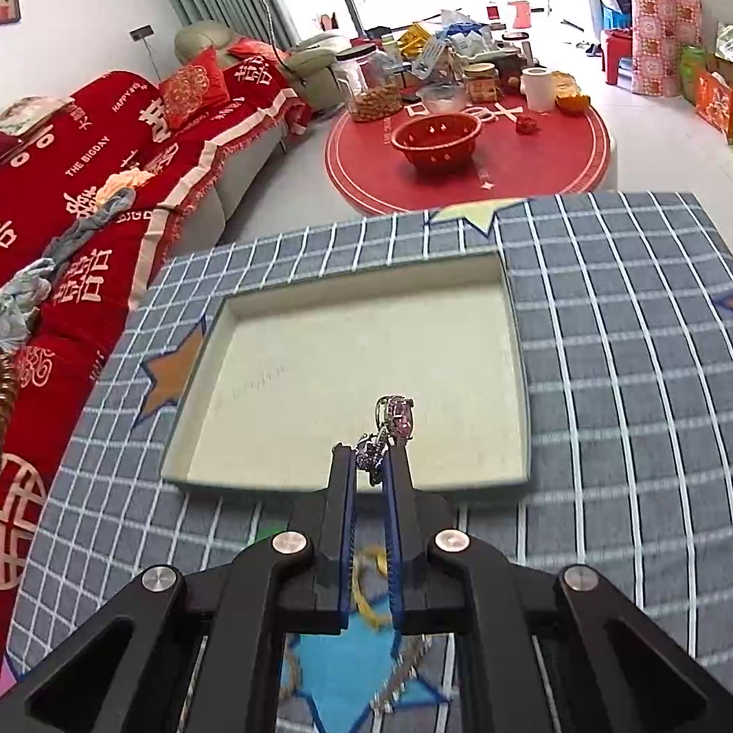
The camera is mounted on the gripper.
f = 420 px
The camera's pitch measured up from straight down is 40 degrees.
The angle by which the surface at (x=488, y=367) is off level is 2 degrees.
